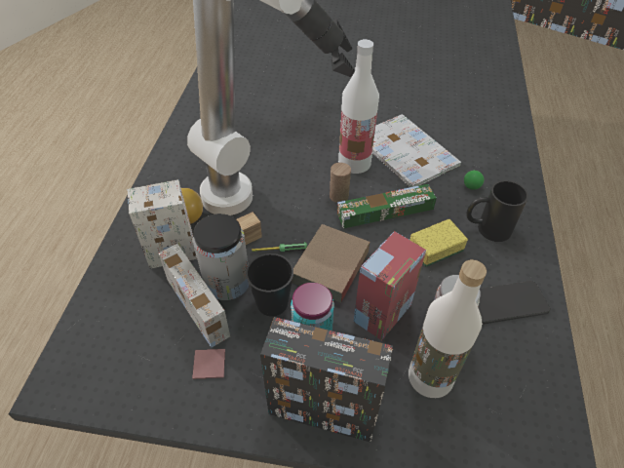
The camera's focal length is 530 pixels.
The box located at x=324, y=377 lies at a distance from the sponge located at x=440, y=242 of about 45 cm.
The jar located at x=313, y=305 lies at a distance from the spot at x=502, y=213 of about 43 cm.
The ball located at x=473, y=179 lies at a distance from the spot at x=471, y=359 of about 42 cm.
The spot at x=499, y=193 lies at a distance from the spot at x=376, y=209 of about 25 cm.
